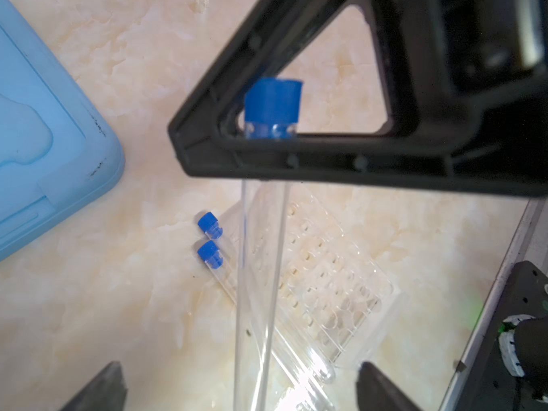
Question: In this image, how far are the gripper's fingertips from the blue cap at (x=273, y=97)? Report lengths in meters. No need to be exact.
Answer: 0.09 meters

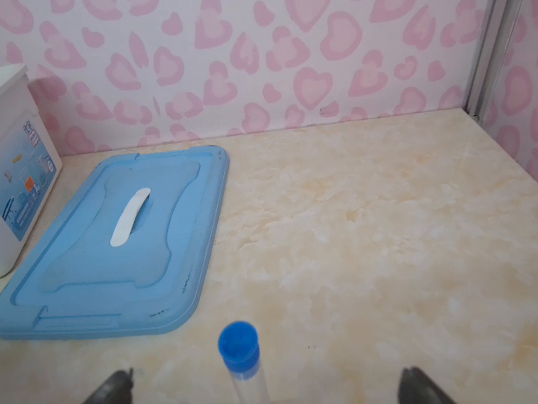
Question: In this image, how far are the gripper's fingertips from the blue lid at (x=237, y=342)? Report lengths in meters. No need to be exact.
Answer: 0.03 meters

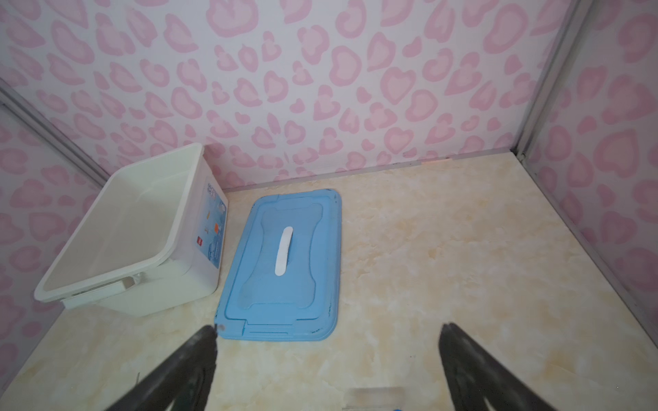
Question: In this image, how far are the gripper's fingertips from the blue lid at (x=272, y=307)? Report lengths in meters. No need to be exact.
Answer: 0.38 meters

